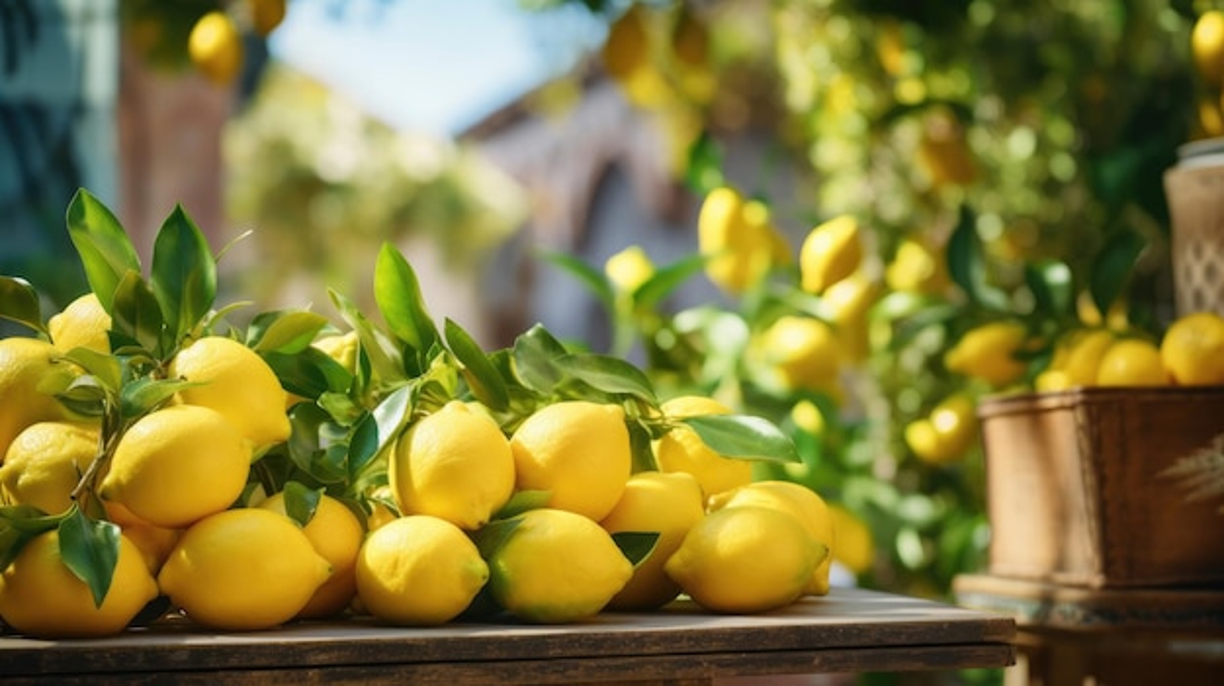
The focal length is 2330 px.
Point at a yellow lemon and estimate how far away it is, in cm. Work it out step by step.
Location: (243, 571)
Opposite edges: (157, 577), (327, 563)
Size in pixels = √((327 - 157)² + (577 - 563)²) = 171 px
Physical size ≈ 8.8 cm
Depth = focal length × physical size / size in pixels = 2330 × 8.8 / 171 = 119.9 cm
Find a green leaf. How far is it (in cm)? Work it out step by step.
Location: (182, 274)
Opposite edges: (178, 206), (186, 333)
Size in pixels = √((186 - 178)² + (333 - 206)²) = 127 px
Physical size ≈ 7.1 cm
Depth = focal length × physical size / size in pixels = 2330 × 7.1 / 127 = 130.3 cm
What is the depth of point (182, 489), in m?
1.194
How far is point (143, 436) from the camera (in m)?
1.193
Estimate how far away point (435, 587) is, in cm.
120.4
